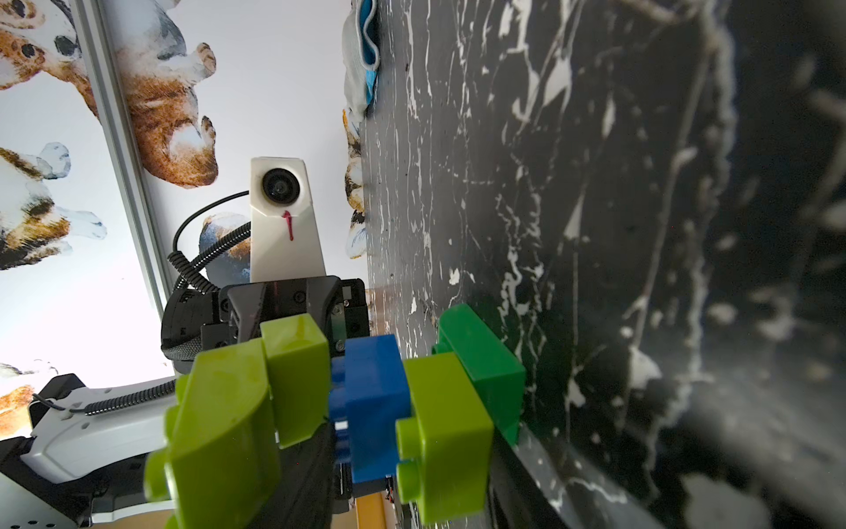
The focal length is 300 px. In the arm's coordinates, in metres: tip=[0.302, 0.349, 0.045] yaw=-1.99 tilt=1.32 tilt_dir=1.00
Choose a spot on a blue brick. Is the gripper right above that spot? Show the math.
Blue brick: pixel (368, 397)
Spot straight below the gripper: (506, 417)
Error right in the picture ≈ 0.006 m (measured in the arm's xy plane; from this camera angle, the point appears left of the landing spot)
Error up in the picture ≈ 0.023 m
Picture right, in the arm's axes = (cos(yaw), sin(yaw)) = (cos(-1.99), sin(-1.99)) = (-0.407, -0.913)
Picture up, in the arm's axes = (-sin(yaw), cos(yaw)) = (0.913, -0.407)
Move = error right × picture right + error up × picture up = 0.006 × (-0.407, -0.913) + 0.023 × (0.913, -0.407) = (0.019, -0.015) m
Target = tip + move = (0.302, 0.349) + (0.019, -0.015) = (0.321, 0.334) m
Length of the move = √(0.019² + (-0.015)²) = 0.024 m
Lined up (within 0.02 m)? 0.024 ≥ 0.02, so no
